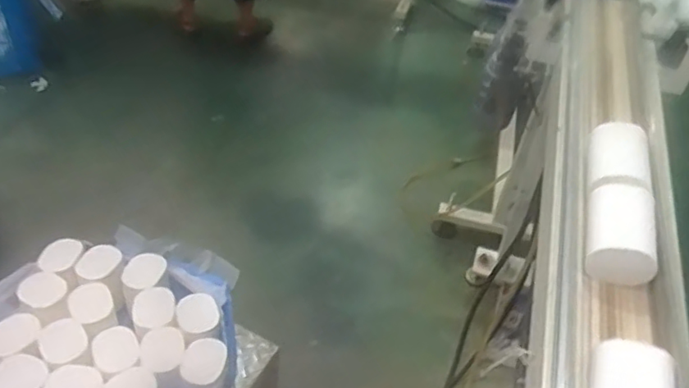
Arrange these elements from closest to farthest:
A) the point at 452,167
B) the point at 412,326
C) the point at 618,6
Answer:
the point at 618,6 → the point at 412,326 → the point at 452,167

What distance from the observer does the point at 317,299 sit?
88.58 inches

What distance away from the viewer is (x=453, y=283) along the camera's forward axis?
2.21m

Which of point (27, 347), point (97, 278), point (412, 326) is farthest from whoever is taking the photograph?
point (412, 326)

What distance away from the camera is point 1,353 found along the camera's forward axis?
3.537 feet

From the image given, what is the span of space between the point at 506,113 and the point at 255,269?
1133 millimetres

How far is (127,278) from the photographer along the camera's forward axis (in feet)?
4.17

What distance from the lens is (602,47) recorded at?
1238 mm

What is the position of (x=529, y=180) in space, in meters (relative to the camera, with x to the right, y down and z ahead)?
(0.524, -0.039, 1.677)

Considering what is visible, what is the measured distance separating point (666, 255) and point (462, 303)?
1335 millimetres

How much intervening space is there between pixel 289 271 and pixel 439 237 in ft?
2.00

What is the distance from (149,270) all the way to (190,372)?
0.27 m

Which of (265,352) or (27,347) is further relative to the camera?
(265,352)

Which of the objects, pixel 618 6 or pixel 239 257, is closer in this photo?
pixel 618 6

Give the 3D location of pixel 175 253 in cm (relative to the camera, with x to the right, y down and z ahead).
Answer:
(-39.5, 13.9, 138.9)

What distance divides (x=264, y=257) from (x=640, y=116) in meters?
1.52

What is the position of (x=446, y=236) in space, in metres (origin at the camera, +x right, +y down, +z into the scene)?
(0.406, 0.170, 2.353)

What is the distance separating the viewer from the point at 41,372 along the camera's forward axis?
1071mm

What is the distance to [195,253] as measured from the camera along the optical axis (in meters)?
1.40

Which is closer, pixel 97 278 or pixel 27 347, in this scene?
pixel 27 347

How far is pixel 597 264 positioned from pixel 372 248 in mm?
1508

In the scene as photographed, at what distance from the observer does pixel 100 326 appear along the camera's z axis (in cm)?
116.6

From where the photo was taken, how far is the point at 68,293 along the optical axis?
1.21 metres
